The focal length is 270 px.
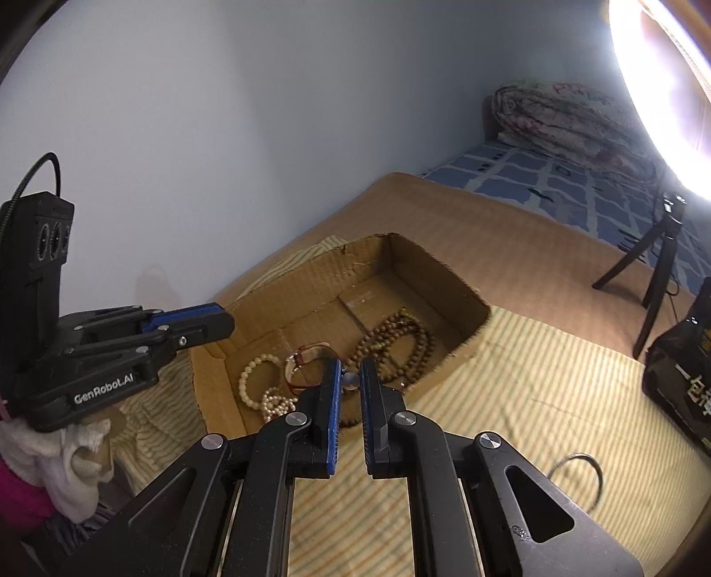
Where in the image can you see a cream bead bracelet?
[248,381]

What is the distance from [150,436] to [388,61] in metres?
0.766

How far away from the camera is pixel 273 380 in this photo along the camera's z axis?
0.263 metres

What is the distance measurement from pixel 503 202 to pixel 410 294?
1.078 ft

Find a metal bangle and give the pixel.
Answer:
(577, 475)

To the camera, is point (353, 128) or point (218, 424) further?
point (353, 128)

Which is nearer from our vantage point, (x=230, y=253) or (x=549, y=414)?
(x=549, y=414)

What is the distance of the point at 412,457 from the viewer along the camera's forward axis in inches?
2.52

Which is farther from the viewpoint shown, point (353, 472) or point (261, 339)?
point (261, 339)

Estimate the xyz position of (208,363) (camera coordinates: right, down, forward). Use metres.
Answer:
(-0.151, 0.074, 0.257)

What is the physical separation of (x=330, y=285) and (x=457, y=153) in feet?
2.422

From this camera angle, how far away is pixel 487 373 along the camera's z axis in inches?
9.36

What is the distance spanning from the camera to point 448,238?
0.404 m

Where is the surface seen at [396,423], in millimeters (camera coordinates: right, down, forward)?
(14, 39, 75)

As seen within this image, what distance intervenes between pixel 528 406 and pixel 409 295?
0.183 m

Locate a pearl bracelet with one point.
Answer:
[275,405]

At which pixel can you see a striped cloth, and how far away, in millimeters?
(533,399), 204 millimeters

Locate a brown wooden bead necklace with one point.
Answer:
(399, 337)

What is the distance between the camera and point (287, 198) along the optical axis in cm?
43.2

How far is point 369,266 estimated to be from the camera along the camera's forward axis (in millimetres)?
336

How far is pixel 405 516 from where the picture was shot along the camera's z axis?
0.160m

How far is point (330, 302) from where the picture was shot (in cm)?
33.1
